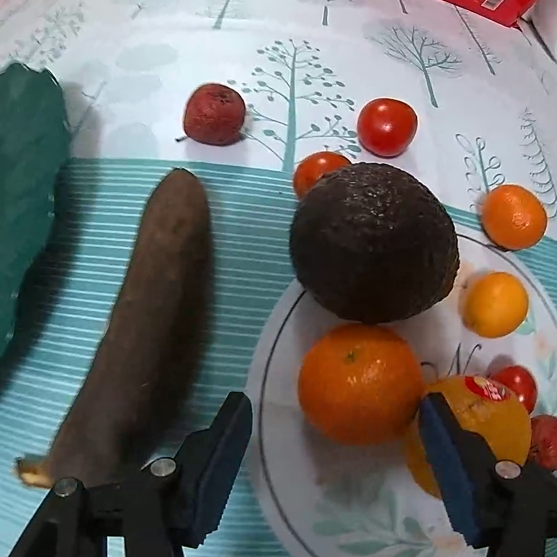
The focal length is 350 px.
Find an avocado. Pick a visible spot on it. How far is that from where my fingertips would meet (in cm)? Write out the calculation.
Where the fingertips would meet: at (330, 403), depth ≈ 13.1 cm
Avocado: at (372, 239), depth ≈ 10.6 cm
Ahead = object depth − fingertip depth = 10.6 − 13.1 = -2.5 cm
Right of the fingertips ≈ 1.3 cm
Down from the fingertips ≈ -5.7 cm
Total distance = √(ahead² + right² + down²) = √((-2.5)² + 1.3² + (-5.7)²) = 6.4 cm
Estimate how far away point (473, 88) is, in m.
0.230
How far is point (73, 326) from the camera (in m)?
0.120
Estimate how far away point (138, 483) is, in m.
0.064
